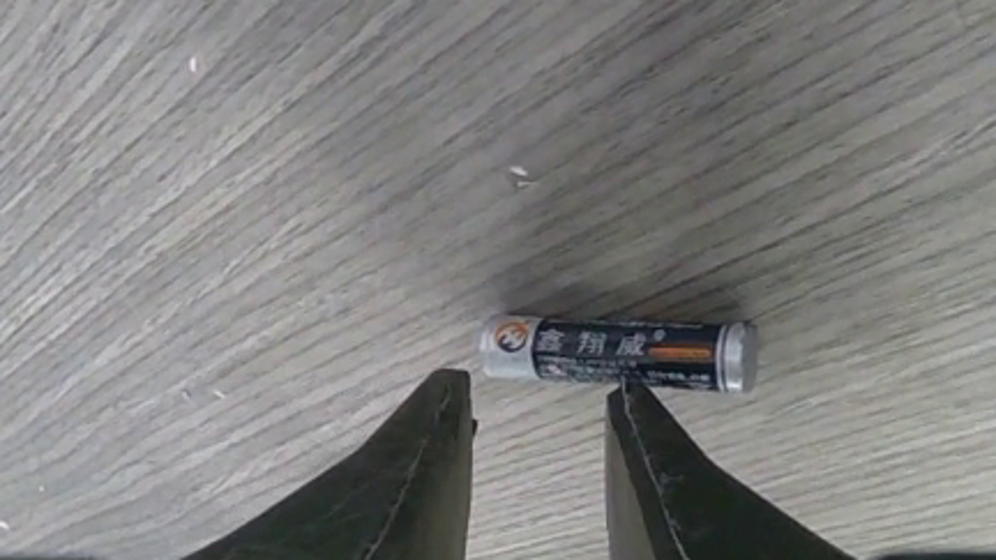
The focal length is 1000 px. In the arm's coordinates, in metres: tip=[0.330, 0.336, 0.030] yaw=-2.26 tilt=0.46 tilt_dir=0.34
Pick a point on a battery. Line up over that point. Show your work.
Battery: pixel (669, 356)
Going straight down, the gripper lands at: (550, 382)
Error right in the picture ≈ 0.017 m
Error up in the picture ≈ 0.010 m
Picture right, in the arm's axes = (cos(yaw), sin(yaw)) = (cos(-2.26), sin(-2.26)) = (-0.636, -0.772)
Picture up, in the arm's axes = (-sin(yaw), cos(yaw)) = (0.772, -0.636)
Move = error right × picture right + error up × picture up = 0.017 × (-0.636, -0.772) + 0.010 × (0.772, -0.636) = (-0.003, -0.019) m
Target = tip + move = (0.330, 0.336) + (-0.003, -0.019) = (0.327, 0.317) m
Length of the move = √((-0.003)² + (-0.019)²) = 0.019 m
Already lined up (within 0.02 m)? 0.019 < 0.02, so yes
